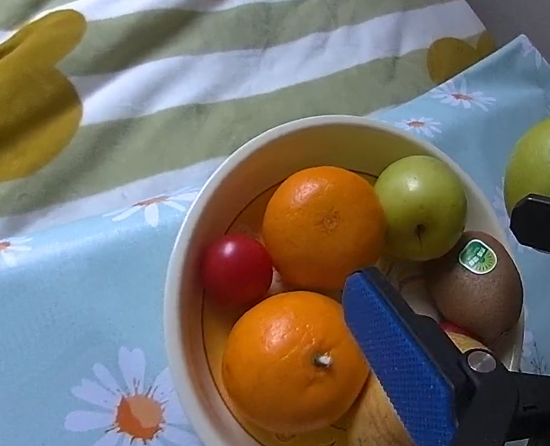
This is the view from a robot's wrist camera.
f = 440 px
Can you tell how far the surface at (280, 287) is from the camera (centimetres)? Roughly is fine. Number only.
20

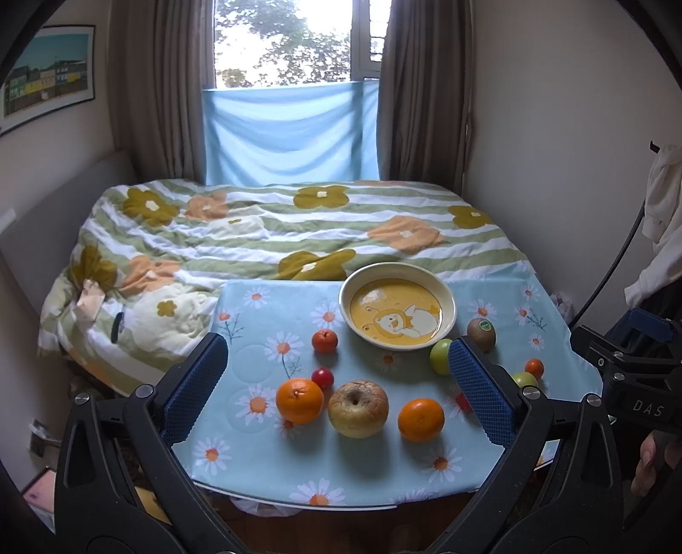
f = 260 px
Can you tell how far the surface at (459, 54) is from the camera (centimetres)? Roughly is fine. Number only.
105

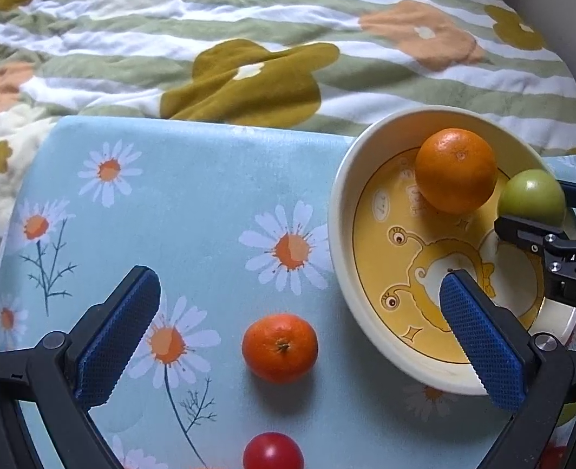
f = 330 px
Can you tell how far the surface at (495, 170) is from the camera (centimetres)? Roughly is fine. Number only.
19

